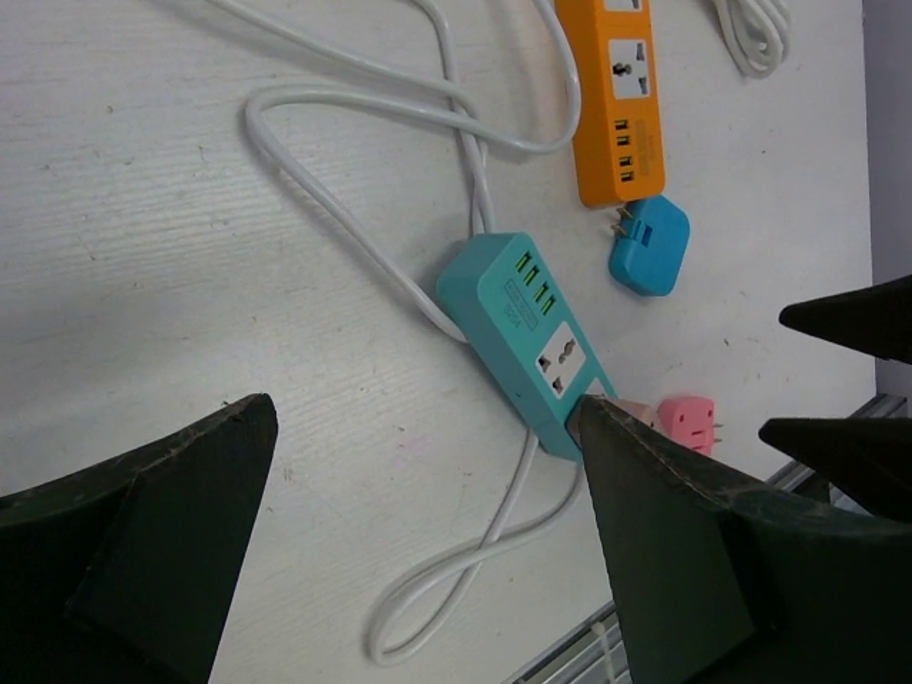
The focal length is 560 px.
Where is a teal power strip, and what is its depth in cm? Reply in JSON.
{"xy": [499, 291], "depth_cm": 28.2}
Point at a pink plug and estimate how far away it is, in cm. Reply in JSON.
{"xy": [686, 416], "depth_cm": 42.9}
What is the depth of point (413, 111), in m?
0.29
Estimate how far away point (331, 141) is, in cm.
27.8
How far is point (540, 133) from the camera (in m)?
0.35
